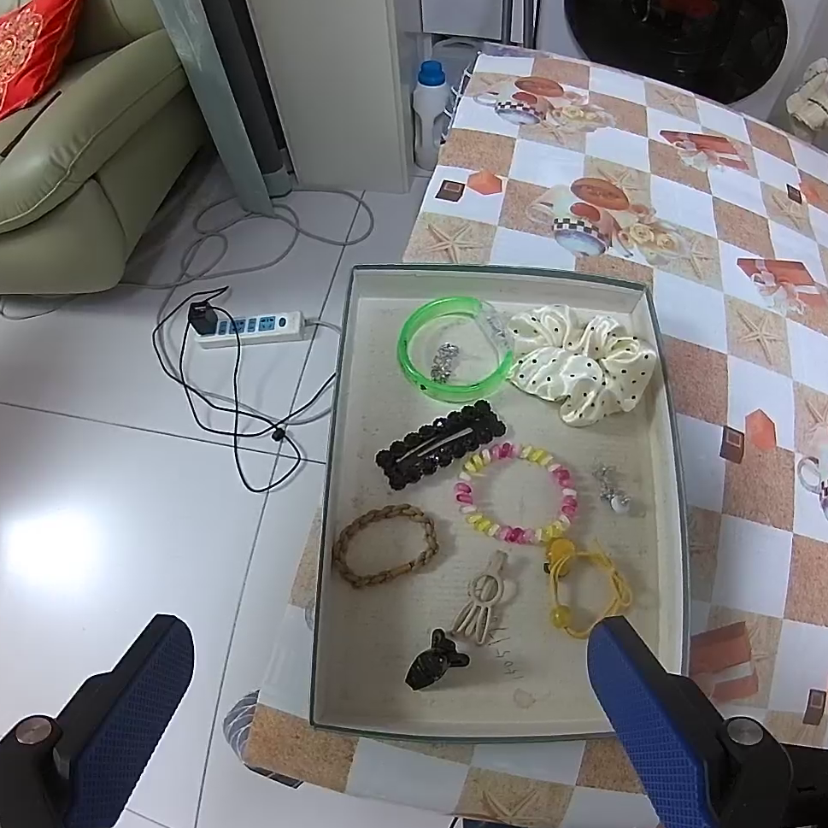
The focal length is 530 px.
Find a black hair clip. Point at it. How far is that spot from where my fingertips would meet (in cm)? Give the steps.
Where the fingertips would meet: pixel (388, 611), depth ≈ 13.1 cm
Black hair clip: pixel (452, 436), depth ≈ 32.4 cm
Ahead = object depth − fingertip depth = 32.4 − 13.1 = 19.3 cm
Right of the fingertips ≈ 3.9 cm
Down from the fingertips ≈ -5.8 cm
Total distance = √(ahead² + right² + down²) = √(19.3² + 3.9² + (-5.8)²) = 20.5 cm
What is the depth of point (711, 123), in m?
0.414
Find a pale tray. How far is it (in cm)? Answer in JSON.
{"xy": [523, 687], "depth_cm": 28.1}
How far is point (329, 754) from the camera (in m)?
0.280
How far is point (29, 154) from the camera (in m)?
0.591
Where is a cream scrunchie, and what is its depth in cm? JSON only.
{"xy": [595, 367], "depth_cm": 30.4}
